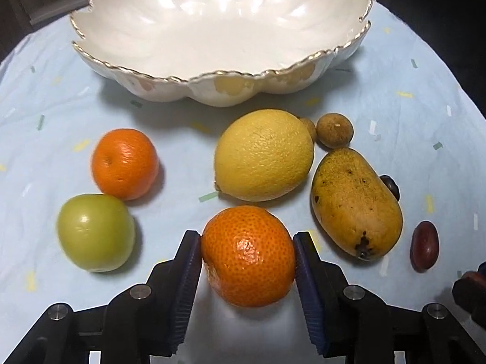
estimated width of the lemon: 2 inches
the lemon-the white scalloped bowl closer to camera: The lemon
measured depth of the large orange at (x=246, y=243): 4 inches
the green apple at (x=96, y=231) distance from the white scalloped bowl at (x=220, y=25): 10 inches
